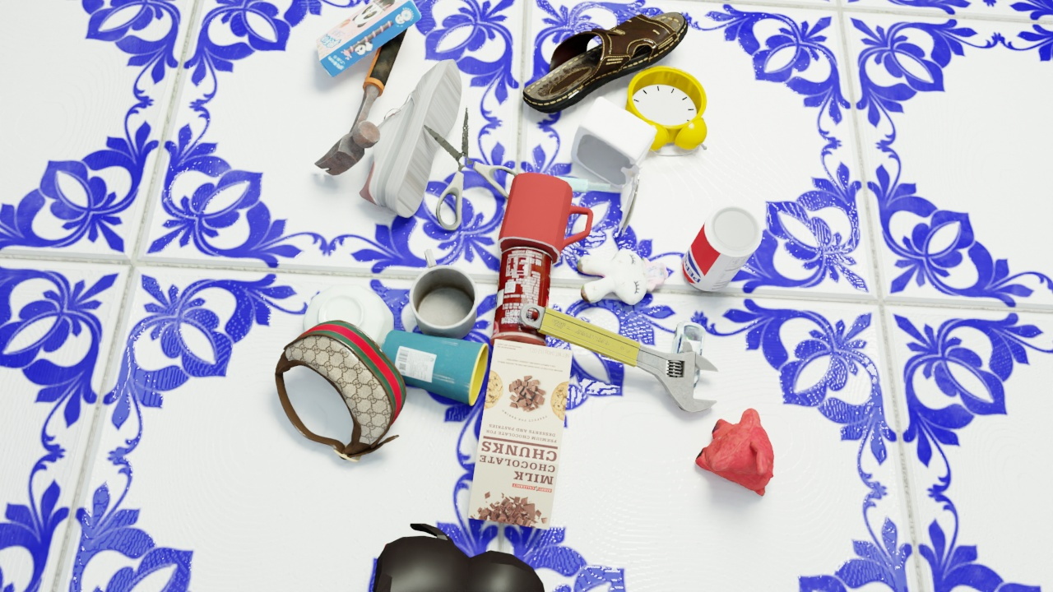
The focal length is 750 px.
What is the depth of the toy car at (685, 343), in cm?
97.0
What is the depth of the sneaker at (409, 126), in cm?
102.8
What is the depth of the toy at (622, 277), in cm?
99.9
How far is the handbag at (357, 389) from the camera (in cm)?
89.5
